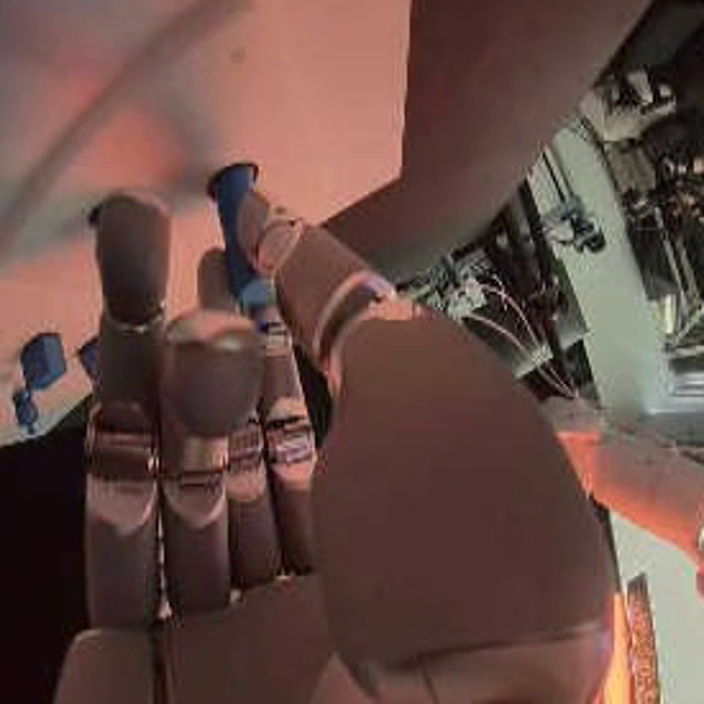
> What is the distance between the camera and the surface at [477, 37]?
5.1 inches.
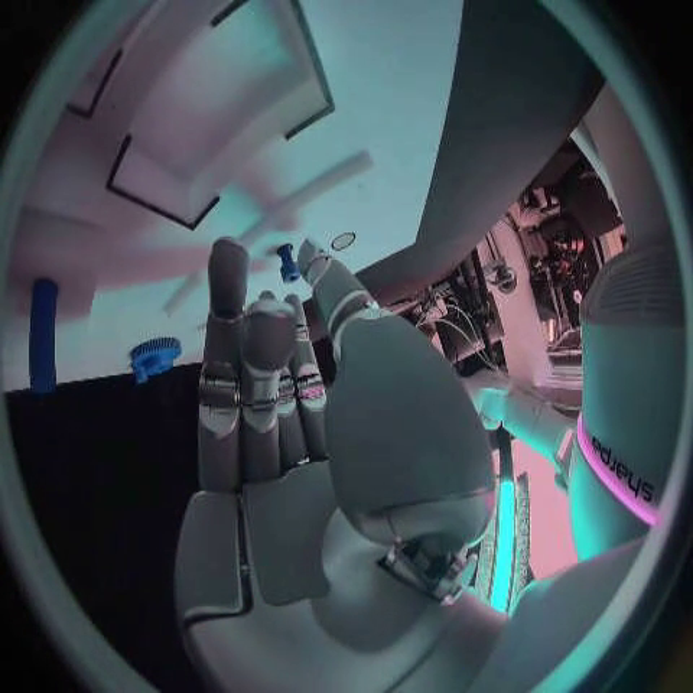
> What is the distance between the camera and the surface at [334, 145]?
3.0 inches.
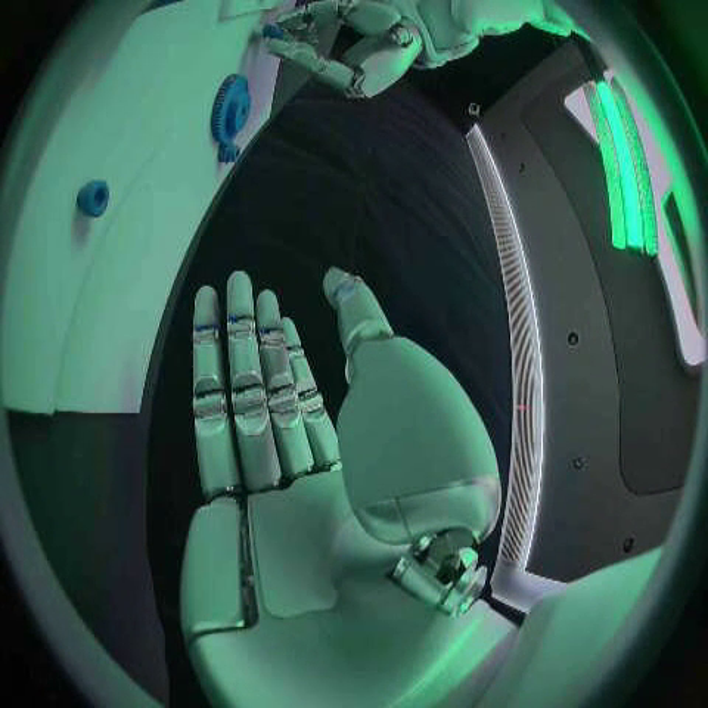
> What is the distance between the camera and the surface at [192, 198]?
5.3 inches.
